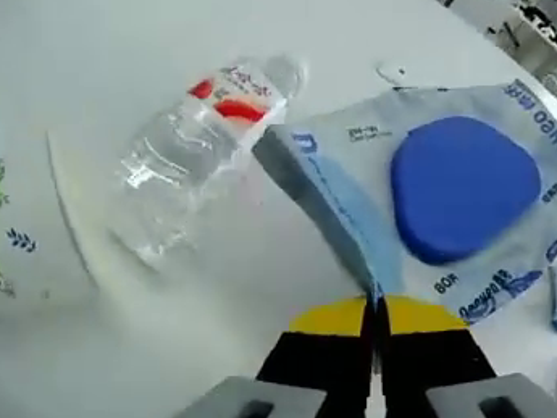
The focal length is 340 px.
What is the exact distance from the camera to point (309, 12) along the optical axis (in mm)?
382

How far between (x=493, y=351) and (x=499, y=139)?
0.532ft

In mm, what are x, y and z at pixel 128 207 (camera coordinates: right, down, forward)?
(-88, 3, 185)

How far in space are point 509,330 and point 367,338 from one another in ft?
0.72

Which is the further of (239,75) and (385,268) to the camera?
(239,75)

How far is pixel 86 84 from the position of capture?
0.691 feet

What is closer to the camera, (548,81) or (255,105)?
(255,105)

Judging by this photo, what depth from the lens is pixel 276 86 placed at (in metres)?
0.20

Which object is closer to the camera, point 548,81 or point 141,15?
point 141,15

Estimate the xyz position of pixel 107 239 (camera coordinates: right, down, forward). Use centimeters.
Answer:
(-9.5, 2.0, 17.1)

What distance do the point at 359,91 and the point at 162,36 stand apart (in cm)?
20.2

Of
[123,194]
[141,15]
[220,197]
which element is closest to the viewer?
[123,194]

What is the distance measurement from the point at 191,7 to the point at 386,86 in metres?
0.23

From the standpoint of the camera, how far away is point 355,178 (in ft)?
0.48

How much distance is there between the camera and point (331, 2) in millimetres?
423

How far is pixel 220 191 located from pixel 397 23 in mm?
458

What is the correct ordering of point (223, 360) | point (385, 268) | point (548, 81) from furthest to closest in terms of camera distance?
point (548, 81), point (223, 360), point (385, 268)

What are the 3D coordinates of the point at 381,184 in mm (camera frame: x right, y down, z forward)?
(47, -11, 149)

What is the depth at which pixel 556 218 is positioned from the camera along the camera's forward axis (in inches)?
6.10

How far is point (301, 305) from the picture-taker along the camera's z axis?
0.19 m

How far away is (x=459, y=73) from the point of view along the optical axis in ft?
1.53

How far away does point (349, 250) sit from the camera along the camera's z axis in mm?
126

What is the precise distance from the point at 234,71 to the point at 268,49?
14.0 cm
